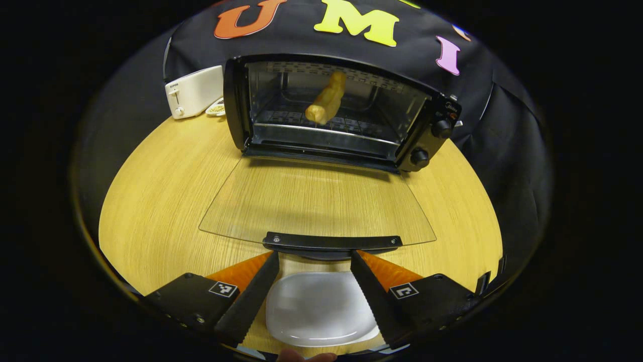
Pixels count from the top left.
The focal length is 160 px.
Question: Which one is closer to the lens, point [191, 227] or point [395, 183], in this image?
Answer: point [191, 227]

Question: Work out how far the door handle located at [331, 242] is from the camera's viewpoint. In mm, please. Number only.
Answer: 151

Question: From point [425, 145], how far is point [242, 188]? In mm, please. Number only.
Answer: 288

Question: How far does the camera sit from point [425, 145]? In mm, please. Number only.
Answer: 202

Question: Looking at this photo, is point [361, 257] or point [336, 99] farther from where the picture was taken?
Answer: point [336, 99]

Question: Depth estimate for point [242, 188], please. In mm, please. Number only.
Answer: 218

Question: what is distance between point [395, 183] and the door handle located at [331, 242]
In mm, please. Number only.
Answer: 179

